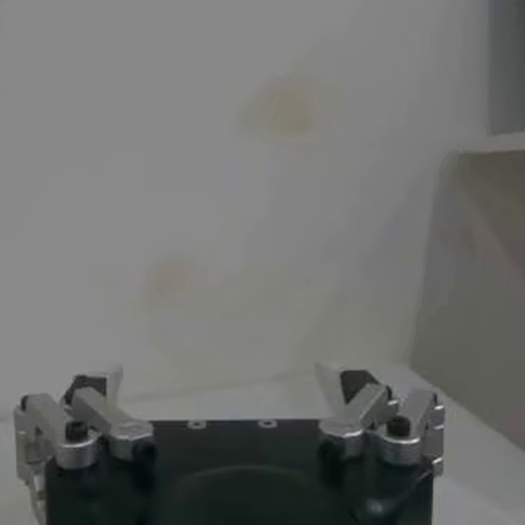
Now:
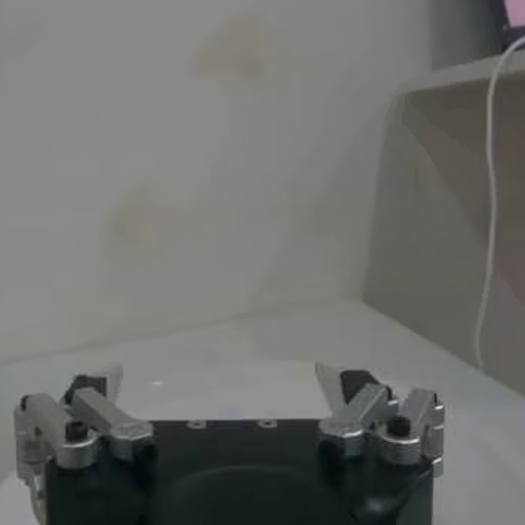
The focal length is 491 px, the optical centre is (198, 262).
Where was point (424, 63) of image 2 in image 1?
[483, 127]
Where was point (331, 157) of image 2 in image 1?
[381, 220]
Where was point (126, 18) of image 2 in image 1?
[178, 79]
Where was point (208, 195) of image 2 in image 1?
[252, 254]
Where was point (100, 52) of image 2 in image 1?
[150, 112]
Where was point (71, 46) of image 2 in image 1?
[123, 106]
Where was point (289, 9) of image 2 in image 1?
[342, 71]
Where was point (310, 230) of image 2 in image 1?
[357, 294]
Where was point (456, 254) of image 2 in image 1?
[514, 324]
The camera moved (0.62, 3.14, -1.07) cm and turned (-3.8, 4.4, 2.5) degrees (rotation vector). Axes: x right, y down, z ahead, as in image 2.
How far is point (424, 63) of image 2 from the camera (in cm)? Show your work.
Same point in image 1: (483, 127)
Lens distortion: small
With the camera's turn undone = (483, 127) rotated by (3.8, -4.4, -2.5) degrees = (433, 86)
Shift in y = 86 - 63 = 23 px
Pixels from centre = 86 - 262 = -176 px
Depth = (focal length * move down - pixels from centre * move ahead) / shift = (491 * 3.14 - (-176) * (-1.07)) / 23 = (1541.74 - 188.32) / 23 = 1353.42 / 23 = 58.8 cm
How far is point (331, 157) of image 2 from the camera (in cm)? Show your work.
Same point in image 1: (381, 220)
Lens distortion: small
With the camera's turn undone = (381, 220) rotated by (3.8, -4.4, -2.5) degrees = (338, 181)
Shift in y = 181 - 157 = 24 px
Pixels from centre = 181 - 262 = -81 px
Depth = (focal length * move down - pixels from centre * move ahead) / shift = (491 * 3.14 - (-81) * (-1.07)) / 24 = (1541.74 - 86.67) / 24 = 1455.07 / 24 = 60.6 cm
